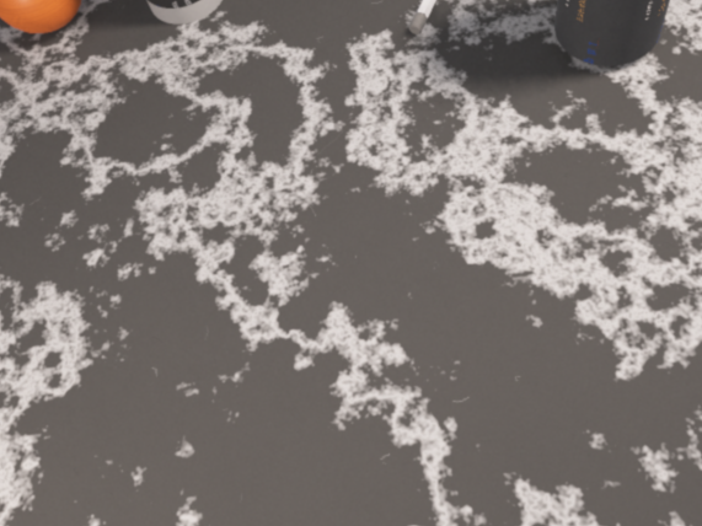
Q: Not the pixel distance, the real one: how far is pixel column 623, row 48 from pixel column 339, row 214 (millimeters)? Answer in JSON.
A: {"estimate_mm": 199}
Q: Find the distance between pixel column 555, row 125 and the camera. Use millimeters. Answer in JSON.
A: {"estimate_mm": 472}
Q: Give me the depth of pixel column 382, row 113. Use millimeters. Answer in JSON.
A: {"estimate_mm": 496}
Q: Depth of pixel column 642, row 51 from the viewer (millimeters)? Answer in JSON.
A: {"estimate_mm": 473}
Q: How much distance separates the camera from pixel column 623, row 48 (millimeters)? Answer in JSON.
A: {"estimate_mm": 466}
